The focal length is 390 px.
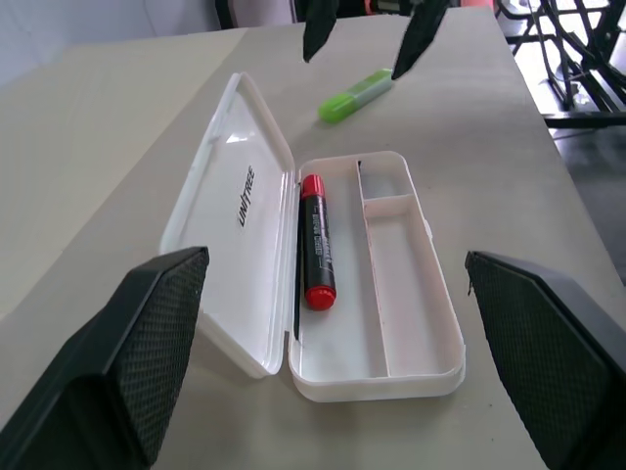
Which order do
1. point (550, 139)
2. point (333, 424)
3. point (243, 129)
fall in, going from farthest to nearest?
point (550, 139)
point (243, 129)
point (333, 424)

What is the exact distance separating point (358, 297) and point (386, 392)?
0.06 meters

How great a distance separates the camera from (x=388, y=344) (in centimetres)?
19.0

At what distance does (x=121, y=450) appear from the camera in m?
0.06

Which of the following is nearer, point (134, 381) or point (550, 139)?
point (134, 381)

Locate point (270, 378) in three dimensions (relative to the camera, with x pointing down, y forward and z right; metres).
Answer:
(0.068, 0.188, -0.020)

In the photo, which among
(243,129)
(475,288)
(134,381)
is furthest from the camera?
(243,129)

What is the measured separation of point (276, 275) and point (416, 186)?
13.0 centimetres

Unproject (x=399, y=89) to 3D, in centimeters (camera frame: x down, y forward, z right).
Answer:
(-16.0, 40.9, 9.3)

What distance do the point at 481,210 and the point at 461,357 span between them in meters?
0.12

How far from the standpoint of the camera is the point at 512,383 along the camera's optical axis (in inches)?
3.13

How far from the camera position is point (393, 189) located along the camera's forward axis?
0.28 m

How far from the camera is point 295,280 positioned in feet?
0.73

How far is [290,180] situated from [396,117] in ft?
0.51

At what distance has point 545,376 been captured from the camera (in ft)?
0.23

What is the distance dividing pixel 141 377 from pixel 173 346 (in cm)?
1.3

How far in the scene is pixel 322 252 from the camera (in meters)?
0.22

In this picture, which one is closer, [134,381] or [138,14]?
[134,381]

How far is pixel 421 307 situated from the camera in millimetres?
202

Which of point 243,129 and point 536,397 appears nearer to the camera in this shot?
point 536,397

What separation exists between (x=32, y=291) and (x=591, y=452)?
1.029ft

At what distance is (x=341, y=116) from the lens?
369mm

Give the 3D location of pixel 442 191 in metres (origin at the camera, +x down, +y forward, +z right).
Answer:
(-0.034, 0.270, 0.092)
